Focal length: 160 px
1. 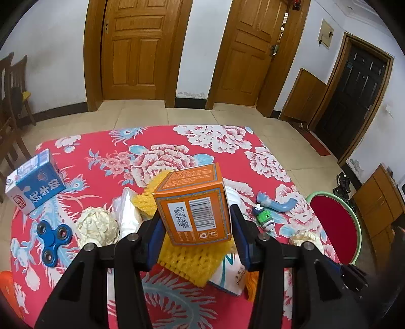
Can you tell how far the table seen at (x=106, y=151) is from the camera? about 0.26m
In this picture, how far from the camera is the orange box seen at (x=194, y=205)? about 0.09m
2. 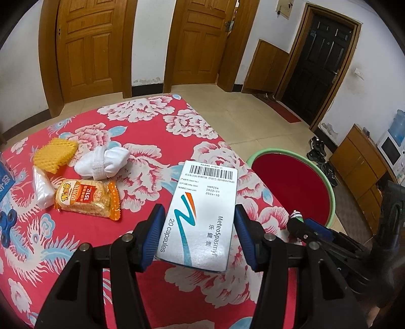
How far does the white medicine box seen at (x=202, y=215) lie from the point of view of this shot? about 0.11m
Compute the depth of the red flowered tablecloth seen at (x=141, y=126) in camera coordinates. about 0.28m
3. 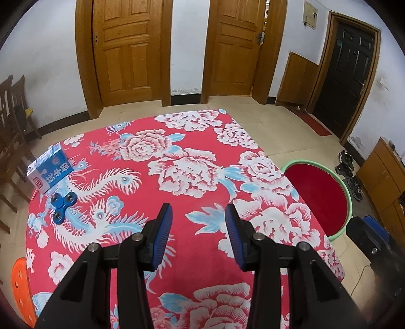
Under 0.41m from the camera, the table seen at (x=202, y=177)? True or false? true
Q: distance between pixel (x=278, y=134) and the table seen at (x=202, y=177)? about 1.47m
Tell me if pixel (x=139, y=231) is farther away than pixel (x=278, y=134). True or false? false
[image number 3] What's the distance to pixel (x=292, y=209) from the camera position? about 0.24m
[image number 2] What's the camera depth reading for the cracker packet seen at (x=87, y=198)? about 0.14m
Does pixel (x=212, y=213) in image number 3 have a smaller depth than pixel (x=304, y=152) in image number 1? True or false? true
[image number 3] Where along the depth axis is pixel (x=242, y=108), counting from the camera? about 1.77m
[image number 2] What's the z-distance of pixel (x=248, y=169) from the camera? about 0.25m
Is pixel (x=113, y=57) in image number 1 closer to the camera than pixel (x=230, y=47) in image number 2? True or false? true
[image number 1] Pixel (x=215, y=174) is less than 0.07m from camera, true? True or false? false
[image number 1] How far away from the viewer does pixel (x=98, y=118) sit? about 1.26m
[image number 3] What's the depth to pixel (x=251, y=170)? about 0.30m
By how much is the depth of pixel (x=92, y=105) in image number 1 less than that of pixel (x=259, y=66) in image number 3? 0.45m
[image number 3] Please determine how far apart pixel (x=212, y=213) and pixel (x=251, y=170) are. about 0.13m
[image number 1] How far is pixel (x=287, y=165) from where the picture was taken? about 1.29m
